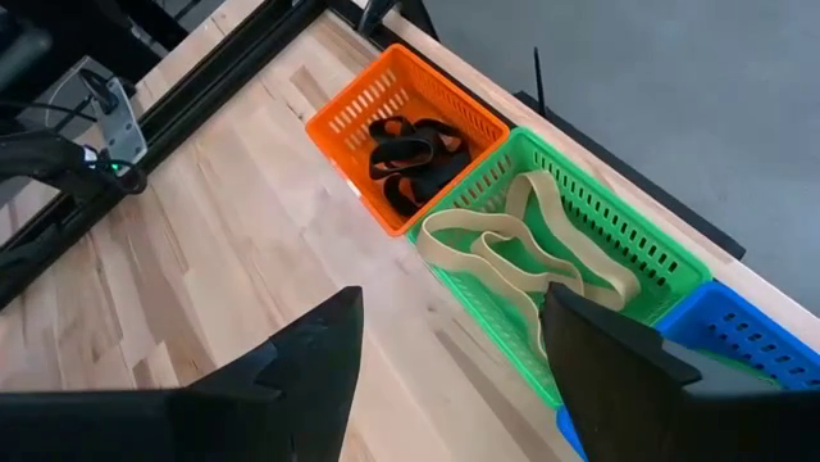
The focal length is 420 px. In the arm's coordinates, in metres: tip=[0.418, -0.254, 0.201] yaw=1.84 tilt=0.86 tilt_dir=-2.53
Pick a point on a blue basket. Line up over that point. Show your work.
Blue basket: pixel (750, 335)
Going straight down, the gripper lands at: (531, 370)
Error right in the image ~ 0.111 m
Error up in the image ~ 0.015 m
Image right, in the arm's axes = (cos(yaw), sin(yaw)) = (cos(1.84), sin(1.84)) = (-0.266, 0.964)
Image up, in the arm's axes = (-sin(yaw), cos(yaw)) = (-0.964, -0.266)
Move = error right * image right + error up * image up = 0.111 * (-0.266, 0.964) + 0.015 * (-0.964, -0.266) = (-0.044, 0.103) m
New position = tip + move = (0.418, -0.254) + (-0.044, 0.103) = (0.374, -0.151) m
Length of the move = sqrt((-0.044)**2 + 0.103**2) = 0.112 m
Lined up before the move (within 0.02 m)? 0.112 >= 0.02, so no
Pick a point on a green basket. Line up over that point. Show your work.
Green basket: pixel (633, 250)
Going straight down, the gripper lands at: (531, 370)
Error right in the image ~ 0.068 m
Error up in the image ~ 0.074 m
Image right, in the arm's axes = (cos(yaw), sin(yaw)) = (cos(1.84), sin(1.84)) = (-0.266, 0.964)
Image up, in the arm's axes = (-sin(yaw), cos(yaw)) = (-0.964, -0.266)
Move = error right * image right + error up * image up = 0.068 * (-0.266, 0.964) + 0.074 * (-0.964, -0.266) = (-0.089, 0.046) m
New position = tip + move = (0.418, -0.254) + (-0.089, 0.046) = (0.329, -0.208) m
Length of the move = sqrt((-0.089)**2 + 0.046**2) = 0.100 m
Lined up before the move (within 0.02 m)? 0.100 >= 0.02, so no
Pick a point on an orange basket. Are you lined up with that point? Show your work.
Orange basket: pixel (354, 104)
Going straight down, the gripper lands at: (531, 370)
Error right in the image ~ -0.131 m
Error up in the image ~ 0.235 m
Image right, in the arm's axes = (cos(yaw), sin(yaw)) = (cos(1.84), sin(1.84)) = (-0.266, 0.964)
Image up, in the arm's axes = (-sin(yaw), cos(yaw)) = (-0.964, -0.266)
Move = error right * image right + error up * image up = -0.131 * (-0.266, 0.964) + 0.235 * (-0.964, -0.266) = (-0.192, -0.189) m
New position = tip + move = (0.418, -0.254) + (-0.192, -0.189) = (0.226, -0.443) m
Length of the move = sqrt((-0.192)**2 + (-0.189)**2) = 0.269 m
Lined up (within 0.02 m)? 0.269 >= 0.02, so no
